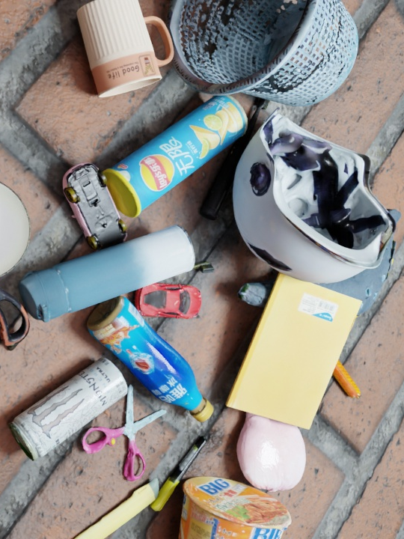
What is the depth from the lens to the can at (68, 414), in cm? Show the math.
Edge pixels: (17, 443), (120, 371)
Actual span parallel to the image plane: about 15.7 cm
Span in the image = sqrt((120 - 17)^2 + (443 - 371)^2) = 126 px
Focal length: about 690 px
Depth = focal length * actual span / span in the image = 690 * 15.7 / 126 = 86.0 cm
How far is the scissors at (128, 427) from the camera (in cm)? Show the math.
Edge pixels: (132, 386), (84, 451)
Actual span parallel to the image plane: about 10.9 cm
Span in the image = sqrt((132 - 84)^2 + (451 - 386)^2) = 81 px
Depth = focal length * actual span / span in the image = 690 * 10.9 / 81 = 92.9 cm
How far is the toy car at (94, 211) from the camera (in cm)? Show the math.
Edge pixels: (75, 165), (111, 245)
Actual span parallel to the image plane: about 11.3 cm
Span in the image = sqrt((111 - 75)^2 + (245 - 165)^2) = 88 px
Depth = focal length * actual span / span in the image = 690 * 11.3 / 88 = 88.6 cm
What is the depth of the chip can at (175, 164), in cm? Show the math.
Edge pixels: (113, 199), (244, 110)
Actual span parallel to the image plane: about 21.1 cm
Span in the image = sqrt((244 - 113)^2 + (199 - 110)^2) = 158 px
Depth = focal length * actual span / span in the image = 690 * 21.1 / 158 = 92.1 cm
